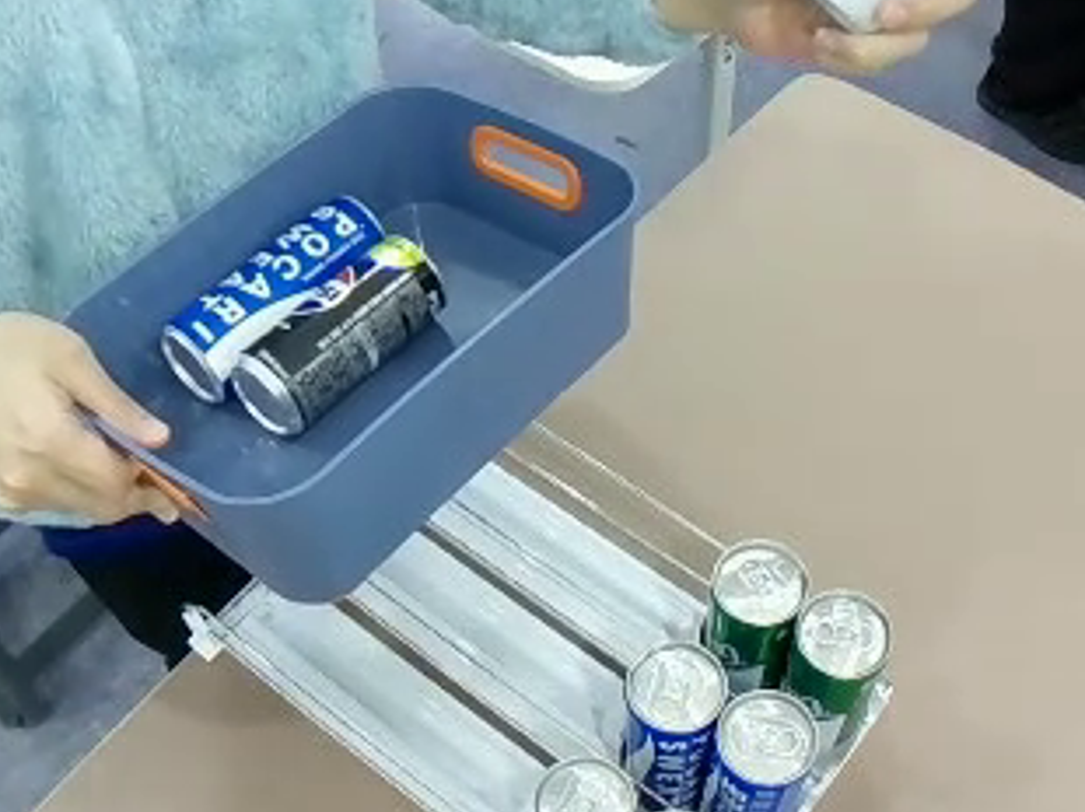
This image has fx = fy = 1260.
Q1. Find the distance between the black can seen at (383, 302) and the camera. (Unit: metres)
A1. 0.642 metres.

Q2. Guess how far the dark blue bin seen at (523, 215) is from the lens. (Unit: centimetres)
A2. 71.8 centimetres.

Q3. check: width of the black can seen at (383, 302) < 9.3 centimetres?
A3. Yes.

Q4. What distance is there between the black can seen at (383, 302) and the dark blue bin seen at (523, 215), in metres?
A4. 0.120 metres.

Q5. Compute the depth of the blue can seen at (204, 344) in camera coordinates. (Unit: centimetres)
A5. 63.4 centimetres.

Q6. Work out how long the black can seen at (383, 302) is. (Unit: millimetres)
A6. 125 millimetres.

